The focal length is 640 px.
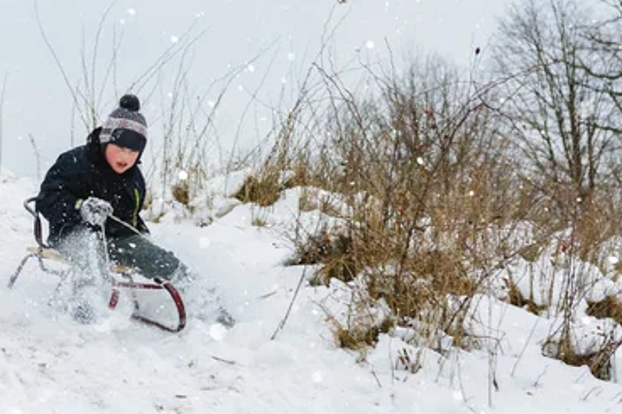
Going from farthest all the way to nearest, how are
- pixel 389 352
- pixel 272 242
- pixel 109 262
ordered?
pixel 272 242 → pixel 109 262 → pixel 389 352

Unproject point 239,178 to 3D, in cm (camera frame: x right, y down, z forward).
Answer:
(-68, -27, 593)

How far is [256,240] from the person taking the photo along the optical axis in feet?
15.9

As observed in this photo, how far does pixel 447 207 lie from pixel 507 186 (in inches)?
41.8

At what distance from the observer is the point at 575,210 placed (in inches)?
125

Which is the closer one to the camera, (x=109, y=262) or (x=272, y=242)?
(x=109, y=262)

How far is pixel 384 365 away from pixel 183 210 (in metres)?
3.12

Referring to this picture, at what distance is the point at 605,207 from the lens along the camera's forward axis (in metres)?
4.56

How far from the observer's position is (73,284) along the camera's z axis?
11.7ft

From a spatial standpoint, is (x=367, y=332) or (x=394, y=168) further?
(x=394, y=168)

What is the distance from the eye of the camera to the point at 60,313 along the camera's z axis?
318 cm

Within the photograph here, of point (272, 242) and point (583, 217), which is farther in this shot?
point (272, 242)

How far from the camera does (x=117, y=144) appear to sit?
364 centimetres

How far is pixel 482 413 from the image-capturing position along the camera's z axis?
2.68 meters

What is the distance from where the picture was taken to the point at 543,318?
3579mm

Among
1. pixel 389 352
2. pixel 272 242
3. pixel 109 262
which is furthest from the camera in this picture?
pixel 272 242

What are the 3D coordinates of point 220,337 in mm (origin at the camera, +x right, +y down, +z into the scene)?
(-468, 671, 3257)

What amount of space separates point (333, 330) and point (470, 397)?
72 cm

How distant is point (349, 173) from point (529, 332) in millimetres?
1430

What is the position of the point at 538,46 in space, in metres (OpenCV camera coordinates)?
(5.83, -4.14, 16.95)

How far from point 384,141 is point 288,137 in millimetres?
1956

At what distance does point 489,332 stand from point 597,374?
1.66 ft

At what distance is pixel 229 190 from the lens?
587 centimetres
